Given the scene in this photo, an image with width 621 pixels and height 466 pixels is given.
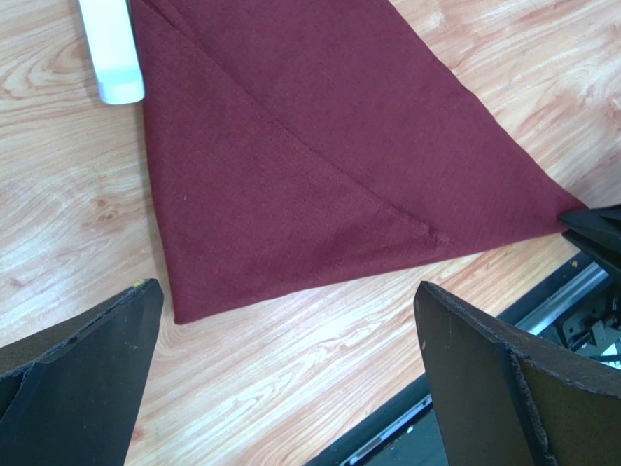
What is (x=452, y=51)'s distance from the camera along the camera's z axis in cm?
43.1

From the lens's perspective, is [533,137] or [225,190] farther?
[533,137]

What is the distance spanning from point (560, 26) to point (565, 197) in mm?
180

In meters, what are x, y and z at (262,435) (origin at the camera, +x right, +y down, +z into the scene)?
(-0.041, 0.172, 0.384)

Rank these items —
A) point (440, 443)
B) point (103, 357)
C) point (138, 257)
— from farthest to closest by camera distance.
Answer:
point (440, 443), point (138, 257), point (103, 357)

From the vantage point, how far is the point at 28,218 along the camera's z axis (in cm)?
30.0

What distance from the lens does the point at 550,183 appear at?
49.2cm

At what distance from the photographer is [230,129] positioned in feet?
1.147

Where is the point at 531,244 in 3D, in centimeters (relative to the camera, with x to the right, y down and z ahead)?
(23.5, 1.3, 49.3)

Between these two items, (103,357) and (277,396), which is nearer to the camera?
(103,357)

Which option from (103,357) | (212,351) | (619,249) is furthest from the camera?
(619,249)

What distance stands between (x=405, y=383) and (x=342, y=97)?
272mm

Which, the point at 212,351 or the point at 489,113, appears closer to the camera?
the point at 212,351

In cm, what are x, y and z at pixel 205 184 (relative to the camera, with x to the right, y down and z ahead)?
(-8.1, -3.7, 34.6)

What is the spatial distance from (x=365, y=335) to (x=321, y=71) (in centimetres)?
23.4

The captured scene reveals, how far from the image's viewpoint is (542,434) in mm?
76

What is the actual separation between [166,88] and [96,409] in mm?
277

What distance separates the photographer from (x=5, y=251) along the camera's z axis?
296 mm

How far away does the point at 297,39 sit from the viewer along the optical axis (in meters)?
0.367

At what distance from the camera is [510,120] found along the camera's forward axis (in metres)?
0.467

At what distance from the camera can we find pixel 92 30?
290 mm

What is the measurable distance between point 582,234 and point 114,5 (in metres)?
0.464

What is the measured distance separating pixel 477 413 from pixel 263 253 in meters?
0.279
